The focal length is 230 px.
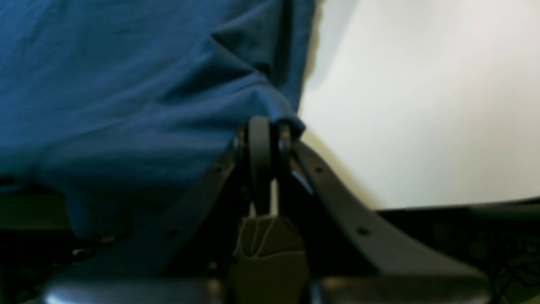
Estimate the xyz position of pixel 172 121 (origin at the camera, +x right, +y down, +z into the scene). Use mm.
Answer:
(-71, -22, 171)

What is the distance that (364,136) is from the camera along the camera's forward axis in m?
0.195

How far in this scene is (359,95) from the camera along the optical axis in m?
0.202

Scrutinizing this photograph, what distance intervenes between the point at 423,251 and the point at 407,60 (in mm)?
211

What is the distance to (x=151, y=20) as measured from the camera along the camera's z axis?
204 mm

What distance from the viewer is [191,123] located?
0.171 metres

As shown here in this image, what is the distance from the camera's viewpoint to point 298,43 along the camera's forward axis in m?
0.199

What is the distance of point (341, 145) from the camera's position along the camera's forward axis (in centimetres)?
19.2

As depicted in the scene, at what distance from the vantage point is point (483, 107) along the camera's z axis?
20.2cm

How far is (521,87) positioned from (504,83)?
1.6cm

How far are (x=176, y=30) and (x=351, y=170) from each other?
0.191 metres

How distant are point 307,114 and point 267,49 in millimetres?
61

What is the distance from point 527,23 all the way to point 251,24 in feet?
0.884

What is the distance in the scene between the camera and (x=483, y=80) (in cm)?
20.7

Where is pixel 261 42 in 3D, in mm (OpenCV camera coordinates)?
(-7, -89, 188)

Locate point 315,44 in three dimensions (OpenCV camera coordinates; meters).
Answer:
(0.041, -0.098, 0.211)

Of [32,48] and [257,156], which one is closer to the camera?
[257,156]

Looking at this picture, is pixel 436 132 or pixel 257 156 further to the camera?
pixel 436 132

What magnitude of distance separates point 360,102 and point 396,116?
0.108 feet

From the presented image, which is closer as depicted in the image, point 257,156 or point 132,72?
point 257,156

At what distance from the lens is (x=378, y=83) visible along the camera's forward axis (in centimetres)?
20.4
